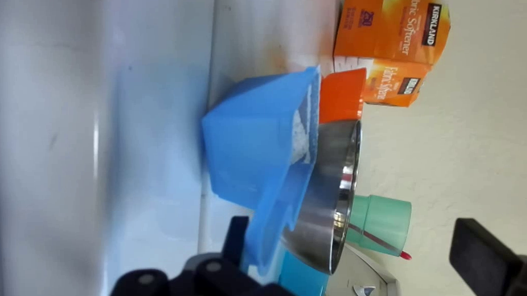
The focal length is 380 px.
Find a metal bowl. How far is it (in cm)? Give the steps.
Location: (315, 239)
Edges: (305, 263), (354, 120)
Size in the image = sqrt((354 - 305)^2 + (263 - 120)^2) = 151 px
True size ≈ 10.6 cm
Depth = focal length * true size / size in the image = 380 * 10.6 / 151 = 26.7 cm
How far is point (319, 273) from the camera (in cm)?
38.2
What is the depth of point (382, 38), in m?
0.478
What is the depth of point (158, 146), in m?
0.147
